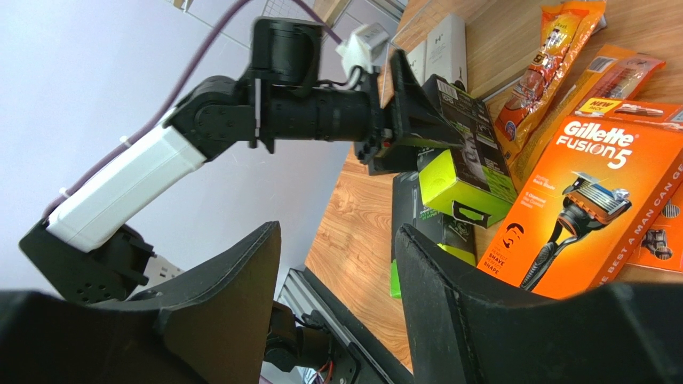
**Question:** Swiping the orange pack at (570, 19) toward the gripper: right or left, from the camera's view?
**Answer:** left

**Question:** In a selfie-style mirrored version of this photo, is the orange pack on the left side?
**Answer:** yes

